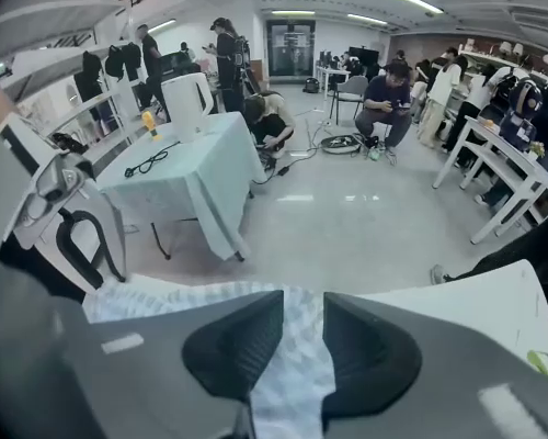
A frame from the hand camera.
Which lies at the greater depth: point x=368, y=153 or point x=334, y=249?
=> point x=368, y=153
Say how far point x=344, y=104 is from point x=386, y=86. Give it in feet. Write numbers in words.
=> eight feet
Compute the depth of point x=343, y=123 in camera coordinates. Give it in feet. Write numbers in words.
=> eight feet
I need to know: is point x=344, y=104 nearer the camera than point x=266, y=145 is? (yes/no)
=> no
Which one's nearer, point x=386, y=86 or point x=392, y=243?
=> point x=392, y=243
